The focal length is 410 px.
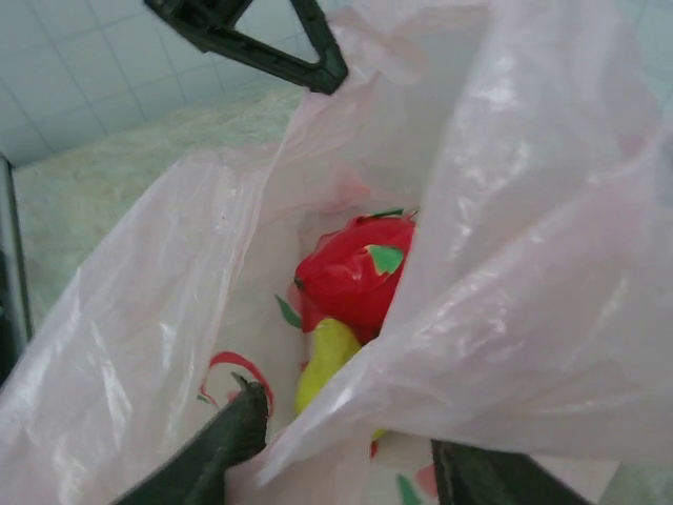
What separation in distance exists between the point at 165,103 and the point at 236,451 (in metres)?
0.718

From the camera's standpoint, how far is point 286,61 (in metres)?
0.192

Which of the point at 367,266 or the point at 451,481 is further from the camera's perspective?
the point at 367,266

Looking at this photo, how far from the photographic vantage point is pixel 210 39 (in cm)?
18.1

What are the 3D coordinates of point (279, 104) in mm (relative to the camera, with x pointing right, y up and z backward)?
(-91, 220, -610)

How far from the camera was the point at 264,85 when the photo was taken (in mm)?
652

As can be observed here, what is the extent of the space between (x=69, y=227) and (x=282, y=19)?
47.8cm

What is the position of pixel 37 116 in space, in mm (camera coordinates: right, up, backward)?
(-435, 196, -583)

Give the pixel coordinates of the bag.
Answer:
(505,316)

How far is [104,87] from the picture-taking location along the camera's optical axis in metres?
0.608

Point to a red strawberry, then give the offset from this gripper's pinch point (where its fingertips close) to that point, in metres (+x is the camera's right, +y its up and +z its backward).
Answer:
(352,280), offset (0.006, 0.016, -0.184)

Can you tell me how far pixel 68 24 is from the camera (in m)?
0.541

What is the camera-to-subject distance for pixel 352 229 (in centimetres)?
30.5

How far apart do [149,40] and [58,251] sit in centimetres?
35.2

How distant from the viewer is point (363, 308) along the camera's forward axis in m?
0.280

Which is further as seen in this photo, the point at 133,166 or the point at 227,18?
the point at 133,166

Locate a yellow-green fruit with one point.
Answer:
[325, 357]

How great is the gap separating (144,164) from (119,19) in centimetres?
21.6

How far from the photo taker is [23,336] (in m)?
0.376

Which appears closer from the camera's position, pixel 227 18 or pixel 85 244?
pixel 227 18
